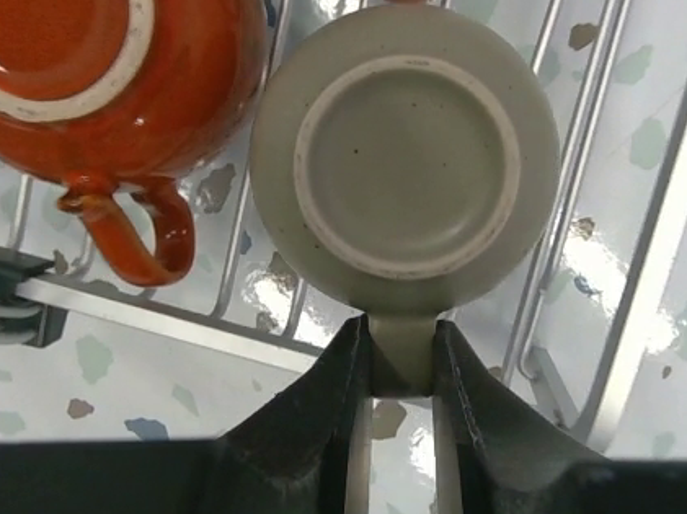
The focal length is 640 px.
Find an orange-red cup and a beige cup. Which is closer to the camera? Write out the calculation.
Orange-red cup: at (79, 12), depth: about 13.7 cm
Beige cup: at (405, 154), depth: about 11.5 cm
Compare the depths: 11.5 < 13.7
Closer to the camera: beige cup
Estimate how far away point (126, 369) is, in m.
0.26
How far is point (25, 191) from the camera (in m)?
0.22
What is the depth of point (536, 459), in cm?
7.2
